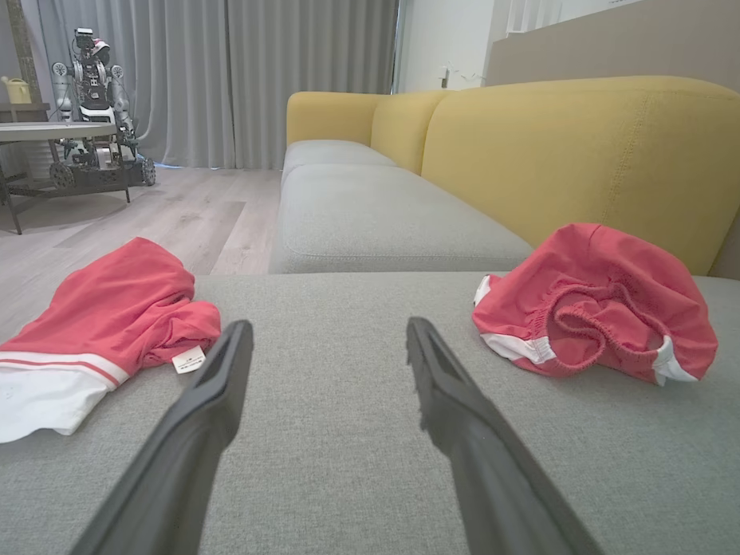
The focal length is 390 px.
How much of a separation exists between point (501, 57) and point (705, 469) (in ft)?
6.23

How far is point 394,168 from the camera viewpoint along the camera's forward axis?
1.68 meters

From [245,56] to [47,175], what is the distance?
6.322 ft

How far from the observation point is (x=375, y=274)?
22.22 inches

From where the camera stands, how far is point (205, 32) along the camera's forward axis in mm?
3303

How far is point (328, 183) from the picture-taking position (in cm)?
123.1

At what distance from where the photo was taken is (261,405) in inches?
11.76

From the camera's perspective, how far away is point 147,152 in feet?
11.67

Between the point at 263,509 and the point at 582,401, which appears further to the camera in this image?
the point at 582,401

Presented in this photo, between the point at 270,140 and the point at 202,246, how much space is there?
236.1 centimetres

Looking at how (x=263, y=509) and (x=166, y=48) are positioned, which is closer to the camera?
(x=263, y=509)

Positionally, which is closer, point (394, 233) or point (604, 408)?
point (604, 408)

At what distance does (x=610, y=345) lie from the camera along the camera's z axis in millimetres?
347

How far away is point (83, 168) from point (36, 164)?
642 millimetres

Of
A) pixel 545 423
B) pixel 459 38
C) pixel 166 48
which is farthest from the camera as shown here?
pixel 166 48

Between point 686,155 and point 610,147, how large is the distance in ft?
0.41

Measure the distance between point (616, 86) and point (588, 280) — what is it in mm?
624

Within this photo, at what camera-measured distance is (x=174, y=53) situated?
331.6 centimetres

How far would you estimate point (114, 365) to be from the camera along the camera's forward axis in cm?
29.8

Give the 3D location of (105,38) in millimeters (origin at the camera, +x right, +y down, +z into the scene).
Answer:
(-2286, -2090, 3178)

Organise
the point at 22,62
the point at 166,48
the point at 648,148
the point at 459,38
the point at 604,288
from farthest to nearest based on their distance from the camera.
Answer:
the point at 166,48 → the point at 22,62 → the point at 459,38 → the point at 648,148 → the point at 604,288

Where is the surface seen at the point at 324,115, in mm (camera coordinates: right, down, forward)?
(-331, -1181, 2874)

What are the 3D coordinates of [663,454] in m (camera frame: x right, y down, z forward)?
(0.217, 0.132, 0.299)
